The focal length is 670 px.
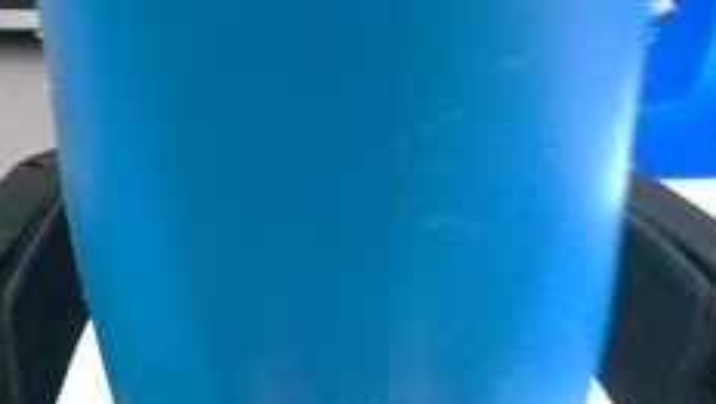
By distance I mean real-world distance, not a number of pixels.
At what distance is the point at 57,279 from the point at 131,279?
27 millimetres

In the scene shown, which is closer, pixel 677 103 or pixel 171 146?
pixel 171 146

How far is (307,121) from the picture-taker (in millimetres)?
45

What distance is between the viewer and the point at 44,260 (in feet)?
0.236

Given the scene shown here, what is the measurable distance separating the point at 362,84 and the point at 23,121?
67.70 inches

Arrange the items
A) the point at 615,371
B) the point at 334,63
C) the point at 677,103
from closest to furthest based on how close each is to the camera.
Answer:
the point at 334,63, the point at 615,371, the point at 677,103

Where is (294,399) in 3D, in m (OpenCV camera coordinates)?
(-0.005, 0.016, 0.057)

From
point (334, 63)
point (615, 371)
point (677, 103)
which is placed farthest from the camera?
point (677, 103)

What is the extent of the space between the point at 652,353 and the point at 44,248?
69mm

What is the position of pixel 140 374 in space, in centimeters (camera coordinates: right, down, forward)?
(-2.0, 1.6, 6.0)

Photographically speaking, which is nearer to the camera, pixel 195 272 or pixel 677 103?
pixel 195 272

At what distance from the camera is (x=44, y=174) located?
0.084 meters

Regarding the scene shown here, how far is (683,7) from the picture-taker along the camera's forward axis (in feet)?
0.990

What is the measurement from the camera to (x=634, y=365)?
0.283 feet

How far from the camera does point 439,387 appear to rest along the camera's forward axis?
0.058 m

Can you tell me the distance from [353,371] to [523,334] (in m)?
0.015

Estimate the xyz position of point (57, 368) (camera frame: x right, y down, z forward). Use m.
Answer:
(-0.036, 0.020, 0.077)

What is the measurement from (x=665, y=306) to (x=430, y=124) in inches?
1.84

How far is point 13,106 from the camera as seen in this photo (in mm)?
1599

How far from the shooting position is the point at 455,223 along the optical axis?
5.1 centimetres

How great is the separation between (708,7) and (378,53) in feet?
1.012

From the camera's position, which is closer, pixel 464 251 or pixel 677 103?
pixel 464 251

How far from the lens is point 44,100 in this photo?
1.630 meters
